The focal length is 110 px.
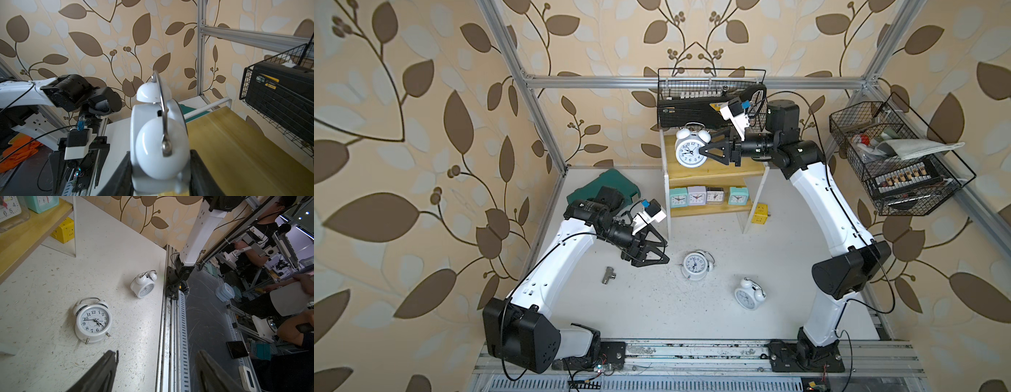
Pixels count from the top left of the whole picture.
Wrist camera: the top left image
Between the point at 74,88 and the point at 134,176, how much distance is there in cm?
31.0

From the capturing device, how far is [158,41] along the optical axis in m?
0.650

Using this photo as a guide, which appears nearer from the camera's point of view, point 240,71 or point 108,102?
point 108,102

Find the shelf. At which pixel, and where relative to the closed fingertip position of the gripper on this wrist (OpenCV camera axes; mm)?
(246, 152), offset (138, 34, 81)

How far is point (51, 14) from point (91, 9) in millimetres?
177

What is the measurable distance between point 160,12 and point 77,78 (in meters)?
0.512

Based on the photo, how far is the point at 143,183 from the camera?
7.8 cm

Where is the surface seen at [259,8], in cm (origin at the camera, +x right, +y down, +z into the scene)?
(31.6, -25.8, 34.6)

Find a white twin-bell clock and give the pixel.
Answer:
[147, 115]

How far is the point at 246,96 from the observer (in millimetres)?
260

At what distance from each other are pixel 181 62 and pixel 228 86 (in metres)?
0.318

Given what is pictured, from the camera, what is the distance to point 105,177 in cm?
52.0

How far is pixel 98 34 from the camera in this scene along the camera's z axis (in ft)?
1.873

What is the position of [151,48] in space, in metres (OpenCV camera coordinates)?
(-0.050, -0.267, 0.658)

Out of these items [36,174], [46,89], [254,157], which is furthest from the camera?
[36,174]

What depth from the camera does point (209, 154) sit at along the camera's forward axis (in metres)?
0.186

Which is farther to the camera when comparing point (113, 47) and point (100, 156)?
point (113, 47)

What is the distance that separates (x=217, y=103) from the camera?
0.773 ft

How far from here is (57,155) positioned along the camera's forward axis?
0.800ft
